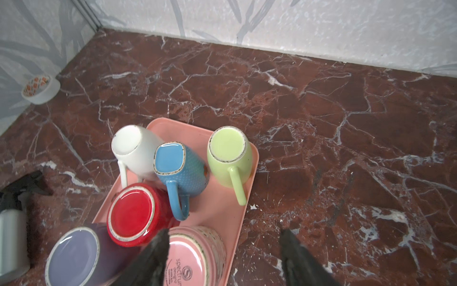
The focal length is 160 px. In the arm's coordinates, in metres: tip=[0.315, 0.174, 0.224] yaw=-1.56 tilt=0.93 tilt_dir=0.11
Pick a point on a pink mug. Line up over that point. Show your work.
Pink mug: pixel (196, 263)
Going straight down, the gripper lands at: (237, 230)
Error right in the picture ≈ -0.040 m
Error up in the picture ≈ -0.028 m
Picture right, in the arm's axes = (cos(yaw), sin(yaw)) = (cos(-1.56), sin(-1.56)) = (0.011, -1.000)
Picture up, in the arm's axes = (-sin(yaw), cos(yaw)) = (1.000, 0.011)
Move = error right × picture right + error up × picture up = -0.040 × (0.011, -1.000) + (-0.028) × (1.000, 0.011) = (-0.028, 0.040) m
Goal = tip + move = (0.315, 0.174) + (-0.028, 0.040) = (0.287, 0.214) m
Length of the move = √((-0.028)² + 0.040²) = 0.049 m
Lined up before the move (within 0.02 m)? 0.049 ≥ 0.02, so no
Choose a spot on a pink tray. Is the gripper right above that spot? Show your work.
Pink tray: pixel (216, 211)
Going straight down, the gripper lands at: (237, 230)
Error right in the picture ≈ -0.038 m
Error up in the picture ≈ 0.031 m
Picture right, in the arm's axes = (cos(yaw), sin(yaw)) = (cos(-1.56), sin(-1.56)) = (0.011, -1.000)
Picture up, in the arm's axes = (-sin(yaw), cos(yaw)) = (1.000, 0.011)
Move = error right × picture right + error up × picture up = -0.038 × (0.011, -1.000) + 0.031 × (1.000, 0.011) = (0.031, 0.038) m
Goal = tip + move = (0.315, 0.174) + (0.031, 0.038) = (0.346, 0.212) m
Length of the move = √(0.031² + 0.038²) = 0.049 m
Lined up (within 0.02 m)? 0.049 ≥ 0.02, so no
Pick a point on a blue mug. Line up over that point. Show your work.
Blue mug: pixel (181, 169)
Going straight down, the gripper lands at: (237, 230)
Error right in the picture ≈ -0.071 m
Error up in the picture ≈ 0.076 m
Picture right, in the arm's axes = (cos(yaw), sin(yaw)) = (cos(-1.56), sin(-1.56)) = (0.011, -1.000)
Picture up, in the arm's axes = (-sin(yaw), cos(yaw)) = (1.000, 0.011)
Move = error right × picture right + error up × picture up = -0.071 × (0.011, -1.000) + 0.076 × (1.000, 0.011) = (0.075, 0.072) m
Goal = tip + move = (0.315, 0.174) + (0.075, 0.072) = (0.390, 0.246) m
Length of the move = √(0.075² + 0.072²) = 0.104 m
Lined up before the move (within 0.02 m)? 0.104 ≥ 0.02, so no
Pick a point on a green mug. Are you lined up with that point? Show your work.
Green mug: pixel (229, 150)
Going straight down, the gripper lands at: (237, 230)
Error right in the picture ≈ -0.002 m
Error up in the picture ≈ 0.099 m
Picture right, in the arm's axes = (cos(yaw), sin(yaw)) = (cos(-1.56), sin(-1.56)) = (0.011, -1.000)
Picture up, in the arm's axes = (-sin(yaw), cos(yaw)) = (1.000, 0.011)
Move = error right × picture right + error up × picture up = -0.002 × (0.011, -1.000) + 0.099 × (1.000, 0.011) = (0.099, 0.003) m
Goal = tip + move = (0.315, 0.174) + (0.099, 0.003) = (0.414, 0.177) m
Length of the move = √(0.099² + 0.003²) = 0.099 m
Lined up (within 0.02 m)? 0.099 ≥ 0.02, so no
